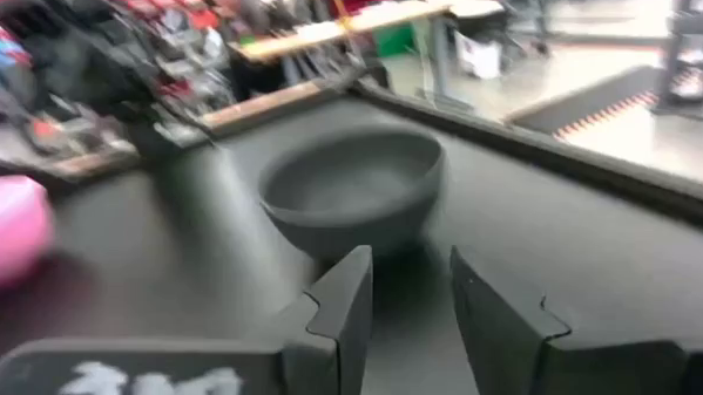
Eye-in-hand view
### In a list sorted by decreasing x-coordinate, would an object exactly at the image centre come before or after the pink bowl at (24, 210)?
before

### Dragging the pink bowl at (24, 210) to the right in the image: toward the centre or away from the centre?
toward the centre

